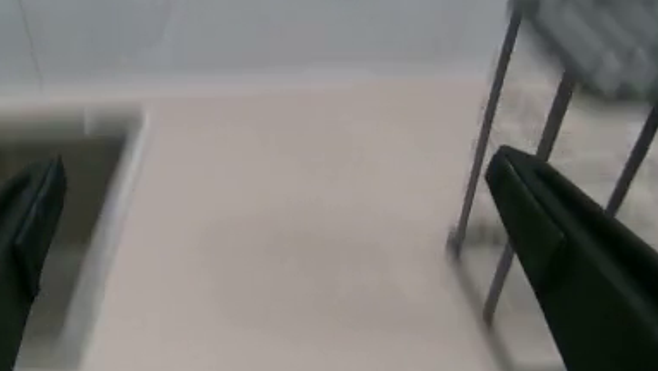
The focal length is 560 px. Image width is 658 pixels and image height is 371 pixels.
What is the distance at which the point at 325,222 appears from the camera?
55.2cm

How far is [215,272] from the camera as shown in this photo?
0.477 metres

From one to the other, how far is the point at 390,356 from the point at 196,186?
28.3 cm

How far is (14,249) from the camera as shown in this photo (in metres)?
0.090

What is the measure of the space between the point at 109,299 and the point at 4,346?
0.380 meters

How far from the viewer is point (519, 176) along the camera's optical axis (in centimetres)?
12.3

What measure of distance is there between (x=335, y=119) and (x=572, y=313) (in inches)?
25.94

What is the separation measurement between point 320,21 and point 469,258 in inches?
17.06

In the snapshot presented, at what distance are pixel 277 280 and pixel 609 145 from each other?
0.480 m

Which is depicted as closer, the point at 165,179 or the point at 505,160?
the point at 505,160

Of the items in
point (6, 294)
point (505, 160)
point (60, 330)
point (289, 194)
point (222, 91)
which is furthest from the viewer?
point (222, 91)

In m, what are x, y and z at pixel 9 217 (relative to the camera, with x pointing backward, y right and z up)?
(-0.094, -0.058, -0.006)

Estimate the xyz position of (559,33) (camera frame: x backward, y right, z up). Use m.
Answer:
(-0.374, 0.140, 0.093)

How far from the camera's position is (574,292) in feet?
0.339

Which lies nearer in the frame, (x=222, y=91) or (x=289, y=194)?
(x=289, y=194)

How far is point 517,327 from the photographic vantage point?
45.0 centimetres

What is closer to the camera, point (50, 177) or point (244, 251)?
point (50, 177)

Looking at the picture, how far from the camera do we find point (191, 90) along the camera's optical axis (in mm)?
807

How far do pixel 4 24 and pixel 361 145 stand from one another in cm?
51.0

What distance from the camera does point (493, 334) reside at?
44.2cm

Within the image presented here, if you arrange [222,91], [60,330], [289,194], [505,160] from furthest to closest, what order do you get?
[222,91], [289,194], [60,330], [505,160]

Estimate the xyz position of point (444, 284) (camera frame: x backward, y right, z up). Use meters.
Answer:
(-0.487, 0.094, -0.083)

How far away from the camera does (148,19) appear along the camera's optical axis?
2.468 ft
